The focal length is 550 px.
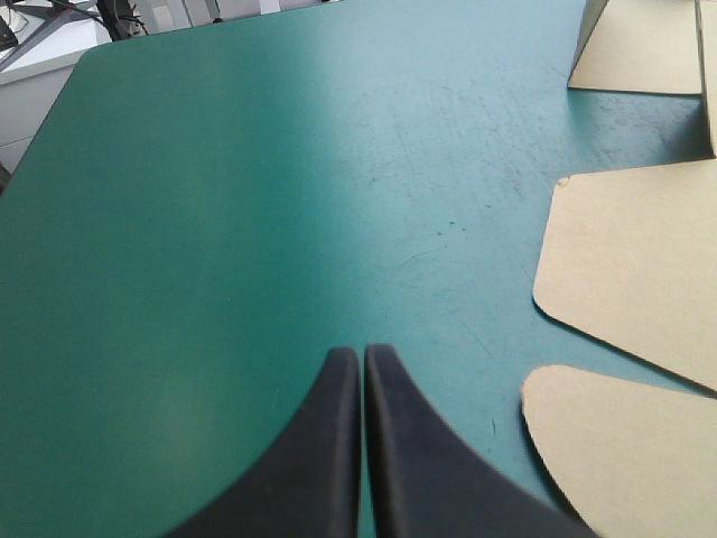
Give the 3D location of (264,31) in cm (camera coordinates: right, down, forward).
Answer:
(-10.5, -24.7, 65.6)

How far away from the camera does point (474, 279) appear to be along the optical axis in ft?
1.103

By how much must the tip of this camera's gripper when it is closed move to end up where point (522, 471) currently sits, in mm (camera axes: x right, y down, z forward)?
(74, 72, 131)

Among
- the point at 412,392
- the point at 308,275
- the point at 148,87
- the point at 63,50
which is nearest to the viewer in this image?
the point at 412,392

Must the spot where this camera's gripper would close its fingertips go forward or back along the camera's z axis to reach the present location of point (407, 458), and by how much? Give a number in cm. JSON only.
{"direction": "back", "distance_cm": 4.5}

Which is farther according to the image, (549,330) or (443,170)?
(443,170)

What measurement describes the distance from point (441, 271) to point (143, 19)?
6.269ft

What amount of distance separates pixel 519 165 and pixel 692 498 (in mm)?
242

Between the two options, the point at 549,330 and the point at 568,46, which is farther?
the point at 568,46

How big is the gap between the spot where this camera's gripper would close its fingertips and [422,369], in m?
0.183

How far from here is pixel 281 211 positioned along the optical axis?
410mm

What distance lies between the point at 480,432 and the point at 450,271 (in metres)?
0.106

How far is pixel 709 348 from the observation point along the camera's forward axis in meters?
0.282

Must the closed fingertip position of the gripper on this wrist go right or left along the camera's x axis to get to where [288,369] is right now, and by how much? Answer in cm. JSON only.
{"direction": "left", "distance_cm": 3.8}

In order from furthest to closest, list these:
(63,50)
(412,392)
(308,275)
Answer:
(63,50) → (308,275) → (412,392)

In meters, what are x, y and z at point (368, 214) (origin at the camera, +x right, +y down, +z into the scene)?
(0.010, -0.019, 0.394)

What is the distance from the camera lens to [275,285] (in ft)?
1.168

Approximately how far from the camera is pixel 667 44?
0.502m

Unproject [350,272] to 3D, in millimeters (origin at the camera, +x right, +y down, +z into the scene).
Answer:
(-2, 20, 355)

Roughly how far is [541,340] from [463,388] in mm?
52

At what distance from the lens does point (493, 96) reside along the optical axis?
0.482m

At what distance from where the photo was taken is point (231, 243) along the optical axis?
392 mm

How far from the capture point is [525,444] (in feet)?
0.852

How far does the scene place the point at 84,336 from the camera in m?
0.348

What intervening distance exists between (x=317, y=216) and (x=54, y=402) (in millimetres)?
198

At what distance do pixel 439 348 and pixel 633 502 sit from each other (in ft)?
0.364

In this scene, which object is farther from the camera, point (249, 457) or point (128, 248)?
point (128, 248)
